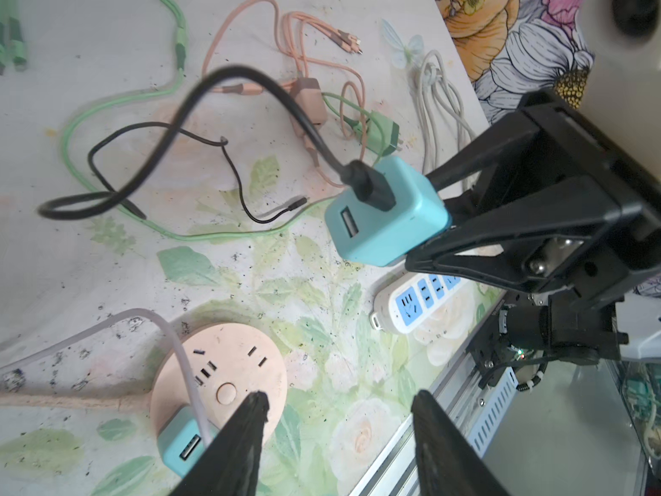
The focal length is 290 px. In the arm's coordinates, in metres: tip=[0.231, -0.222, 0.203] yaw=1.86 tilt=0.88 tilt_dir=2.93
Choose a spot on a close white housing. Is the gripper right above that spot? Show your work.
Close white housing: pixel (649, 44)
Where the gripper would land: (234, 366)
Offset right in the image ≈ 0.063 m
Offset up in the image ≈ 0.100 m
Image right, in the arm's axes = (cos(yaw), sin(yaw)) = (cos(1.86), sin(1.86)) = (-0.285, 0.958)
Image up, in the arm's axes = (-sin(yaw), cos(yaw)) = (-0.958, -0.285)
Move = offset right × image right + offset up × image up = 0.063 × (-0.285, 0.958) + 0.100 × (-0.958, -0.285) = (-0.114, 0.032) m
Target = tip + move = (0.231, -0.222) + (-0.114, 0.032) = (0.117, -0.190) m
Length of the move = √((-0.114)² + 0.032²) = 0.118 m
Lined up (within 0.02 m)? 0.118 ≥ 0.02, so no
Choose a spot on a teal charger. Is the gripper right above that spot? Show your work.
Teal charger: pixel (401, 230)
Where the gripper would land: (234, 366)
Offset right in the image ≈ 0.022 m
Offset up in the image ≈ 0.058 m
Image right, in the arm's axes = (cos(yaw), sin(yaw)) = (cos(1.86), sin(1.86)) = (-0.285, 0.958)
Image up, in the arm's axes = (-sin(yaw), cos(yaw)) = (-0.958, -0.285)
Move = offset right × image right + offset up × image up = 0.022 × (-0.285, 0.958) + 0.058 × (-0.958, -0.285) = (-0.062, 0.005) m
Target = tip + move = (0.231, -0.222) + (-0.062, 0.005) = (0.169, -0.217) m
Length of the move = √((-0.062)² + 0.005²) = 0.062 m
Lined up (within 0.02 m)? 0.062 ≥ 0.02, so no
